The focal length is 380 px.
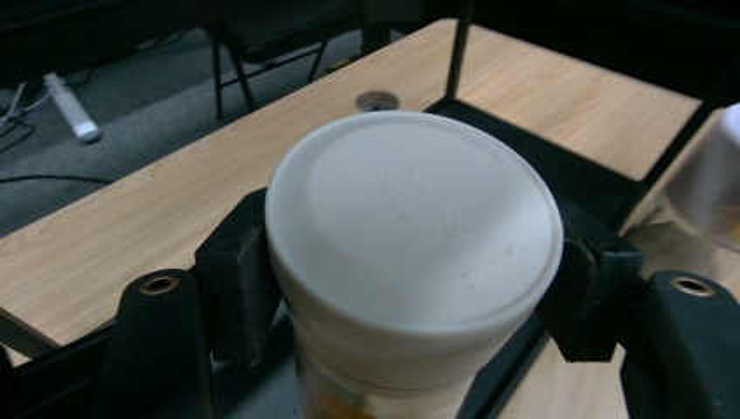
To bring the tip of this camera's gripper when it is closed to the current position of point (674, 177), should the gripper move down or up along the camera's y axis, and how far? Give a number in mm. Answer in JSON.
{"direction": "up", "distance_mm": 24}

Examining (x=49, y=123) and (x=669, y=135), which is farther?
(x=49, y=123)

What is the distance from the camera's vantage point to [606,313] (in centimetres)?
7.4

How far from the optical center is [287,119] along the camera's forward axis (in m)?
0.402

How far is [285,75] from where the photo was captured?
1.612 meters

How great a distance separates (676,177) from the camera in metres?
0.203

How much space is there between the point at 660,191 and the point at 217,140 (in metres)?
0.365

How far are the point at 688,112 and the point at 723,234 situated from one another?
0.313 m

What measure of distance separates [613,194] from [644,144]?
0.115 m

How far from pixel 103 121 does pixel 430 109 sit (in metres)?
1.563

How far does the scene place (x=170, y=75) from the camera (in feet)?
5.567

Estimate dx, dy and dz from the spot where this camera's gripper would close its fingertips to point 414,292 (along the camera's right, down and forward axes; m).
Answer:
(-0.004, 0.005, -0.058)

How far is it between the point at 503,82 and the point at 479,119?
0.354 ft

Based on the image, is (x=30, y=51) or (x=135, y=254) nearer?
(x=30, y=51)

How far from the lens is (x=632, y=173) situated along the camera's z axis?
34.4cm

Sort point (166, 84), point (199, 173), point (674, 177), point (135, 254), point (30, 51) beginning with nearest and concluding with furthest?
point (30, 51), point (674, 177), point (135, 254), point (199, 173), point (166, 84)

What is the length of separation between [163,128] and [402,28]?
37.95 inches

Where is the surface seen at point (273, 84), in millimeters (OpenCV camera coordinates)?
(-395, -517, 1569)

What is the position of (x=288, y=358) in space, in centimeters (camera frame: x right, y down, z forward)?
(-4.6, 8.7, 21.9)

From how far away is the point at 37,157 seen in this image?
1.321m

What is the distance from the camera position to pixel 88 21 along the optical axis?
0.138m

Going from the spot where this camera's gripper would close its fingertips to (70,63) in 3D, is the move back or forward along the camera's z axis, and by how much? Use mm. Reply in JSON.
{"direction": "forward", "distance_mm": 30}

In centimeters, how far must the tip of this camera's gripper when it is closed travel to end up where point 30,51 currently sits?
14.6

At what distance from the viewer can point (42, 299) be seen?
0.855 feet

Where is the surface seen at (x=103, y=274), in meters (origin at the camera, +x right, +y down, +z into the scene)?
(-0.193, 0.048, 0.273)

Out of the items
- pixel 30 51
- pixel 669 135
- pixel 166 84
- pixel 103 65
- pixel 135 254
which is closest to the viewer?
pixel 30 51

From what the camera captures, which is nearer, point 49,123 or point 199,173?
point 199,173
